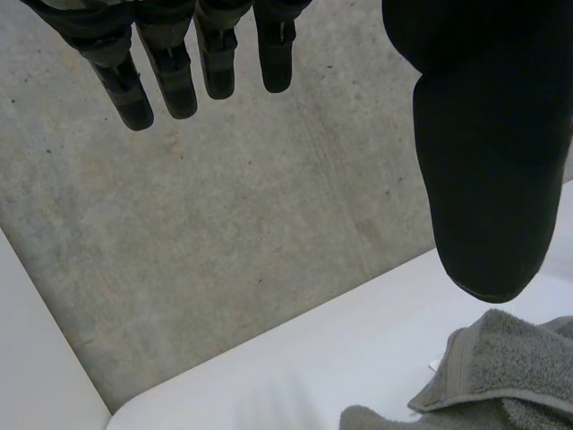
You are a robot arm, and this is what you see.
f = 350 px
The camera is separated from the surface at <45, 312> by 600 mm.
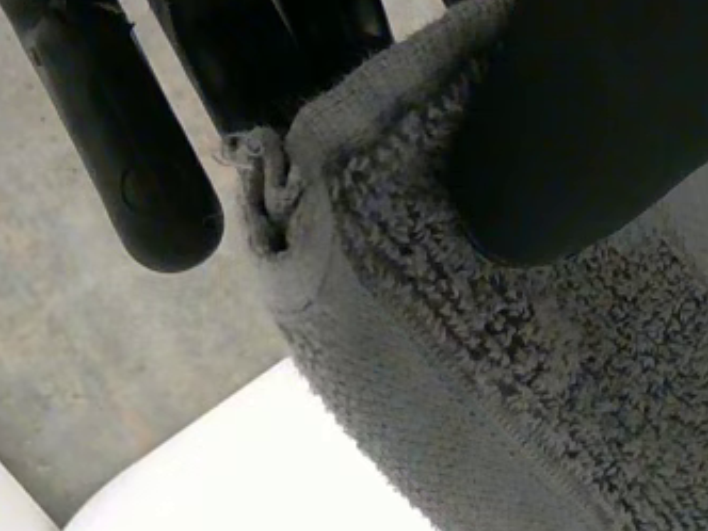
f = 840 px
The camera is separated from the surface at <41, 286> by 620 mm.
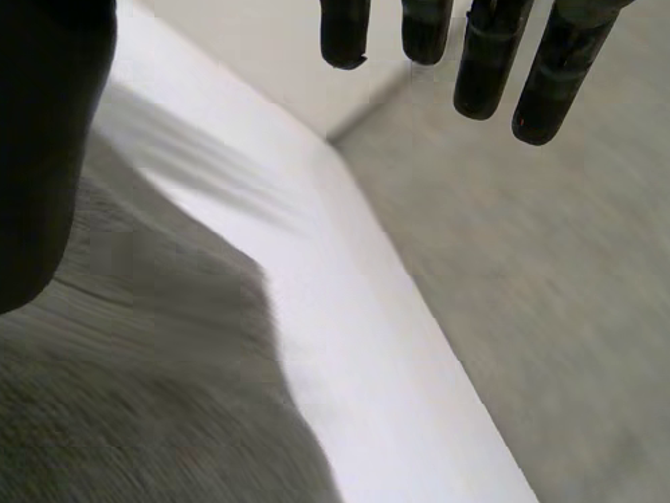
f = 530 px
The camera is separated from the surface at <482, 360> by 650 mm.
